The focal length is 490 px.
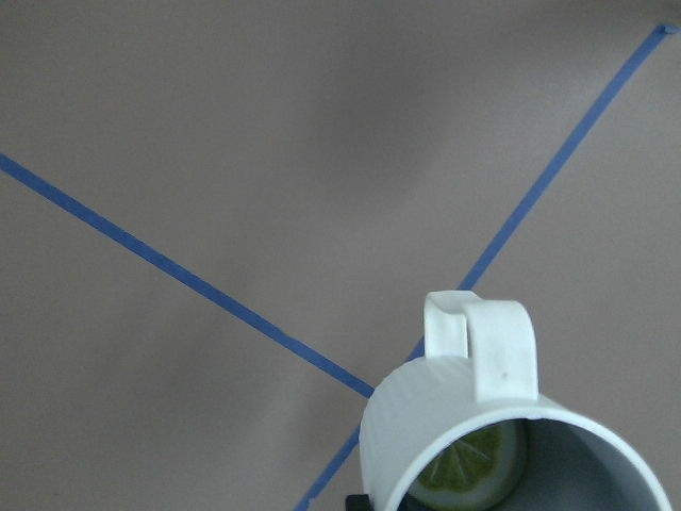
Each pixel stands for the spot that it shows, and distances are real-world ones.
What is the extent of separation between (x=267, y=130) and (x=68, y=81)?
0.442ft

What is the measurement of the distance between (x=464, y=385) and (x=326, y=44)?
265 mm

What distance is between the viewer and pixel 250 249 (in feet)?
1.19

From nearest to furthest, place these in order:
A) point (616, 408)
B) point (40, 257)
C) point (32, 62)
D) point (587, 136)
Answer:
point (32, 62)
point (40, 257)
point (587, 136)
point (616, 408)

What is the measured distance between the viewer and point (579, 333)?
0.40 meters

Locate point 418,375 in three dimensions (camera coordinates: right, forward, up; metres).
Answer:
(0.029, 0.187, -0.044)

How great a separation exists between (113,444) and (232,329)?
129 mm

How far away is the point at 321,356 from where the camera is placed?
1.257 feet

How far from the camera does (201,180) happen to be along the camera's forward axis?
0.35 m

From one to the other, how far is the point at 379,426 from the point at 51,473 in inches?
12.97

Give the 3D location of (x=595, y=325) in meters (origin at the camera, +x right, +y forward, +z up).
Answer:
(0.206, 0.402, -0.054)

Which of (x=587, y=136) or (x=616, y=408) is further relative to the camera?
(x=616, y=408)

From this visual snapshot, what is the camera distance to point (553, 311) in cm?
39.6

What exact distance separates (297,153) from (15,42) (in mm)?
197

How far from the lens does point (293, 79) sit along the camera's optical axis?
0.34m

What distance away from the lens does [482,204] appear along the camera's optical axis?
0.37 meters

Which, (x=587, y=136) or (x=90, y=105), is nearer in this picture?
(x=90, y=105)

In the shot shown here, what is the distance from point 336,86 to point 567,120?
6.84 inches

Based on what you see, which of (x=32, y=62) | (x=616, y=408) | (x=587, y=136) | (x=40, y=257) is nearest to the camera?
(x=32, y=62)

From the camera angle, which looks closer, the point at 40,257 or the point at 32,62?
the point at 32,62

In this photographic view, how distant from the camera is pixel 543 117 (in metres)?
0.36

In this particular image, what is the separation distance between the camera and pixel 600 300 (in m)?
0.40

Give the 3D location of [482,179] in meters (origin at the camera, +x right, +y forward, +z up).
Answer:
(0.106, 0.370, 0.059)
